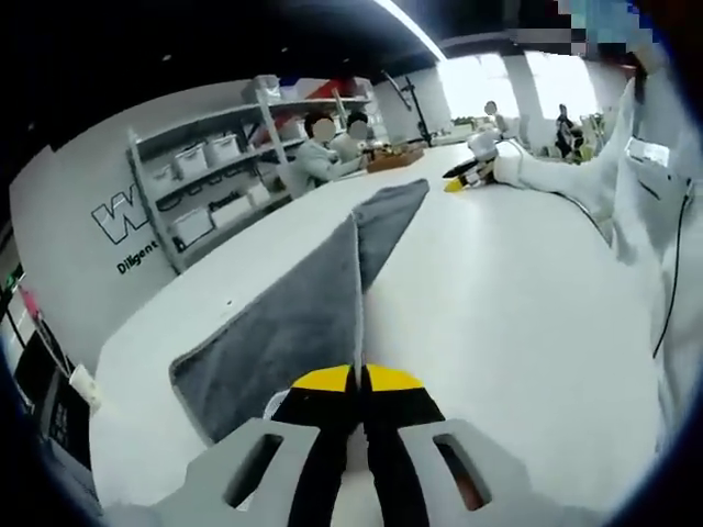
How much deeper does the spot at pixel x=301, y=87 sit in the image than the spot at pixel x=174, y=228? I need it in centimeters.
171.1
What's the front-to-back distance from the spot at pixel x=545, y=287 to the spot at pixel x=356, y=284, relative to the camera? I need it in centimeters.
10.3
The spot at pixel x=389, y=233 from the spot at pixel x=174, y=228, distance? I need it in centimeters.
218.2
